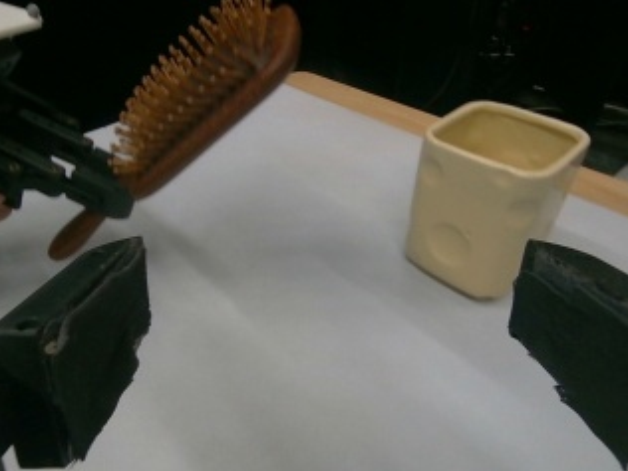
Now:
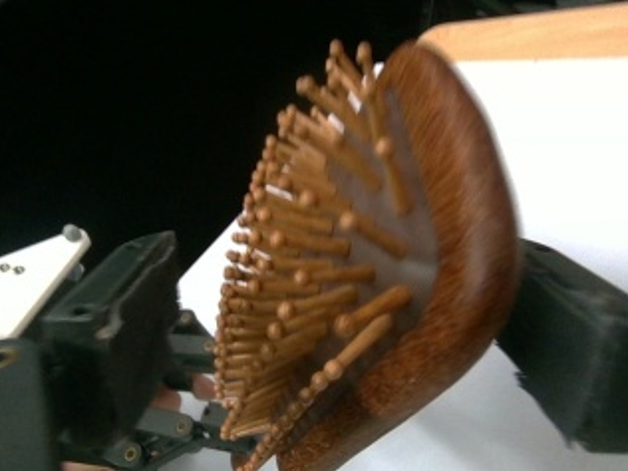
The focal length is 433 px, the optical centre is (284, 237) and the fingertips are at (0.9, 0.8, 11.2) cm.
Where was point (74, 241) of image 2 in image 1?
[31, 17]
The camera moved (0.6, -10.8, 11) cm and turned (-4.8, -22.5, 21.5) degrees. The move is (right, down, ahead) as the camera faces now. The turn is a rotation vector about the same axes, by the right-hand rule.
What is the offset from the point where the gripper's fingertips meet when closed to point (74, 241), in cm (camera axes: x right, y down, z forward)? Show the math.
In image 1: (31, 17)
Lens distortion: small
Corrected for the turn = (31, 17) rotated by (4.8, 22.5, -21.5) degrees = (159, 77)
Disparity in y = 77 - 241 = -164 px
Pixels from centre = 77 - 237 = -160 px
Depth = (focal length × move down - pixels from centre × move ahead) / disparity = (433 × (-10.8) - (-160) × 11) / (-164) = (-4676.4 - (-1760)) / (-164) = -2916.4 / (-164) = 17.8 cm
Right of the camera = (x - centre x) × depth / focal length = (74 - 284) × 17.8 / 433 = -8.6 cm
Down from the camera = (y - centre y) × depth / focal length = (241 - 237) × 17.8 / 433 = 0.2 cm
From the fingertips = (right, down, depth) - fingertips = (-8.6, 0.2, 17.8) - (0.9, 0.8, 11.2) = (-9.5, -0.6, 6.6) cm
Between the fingers? no
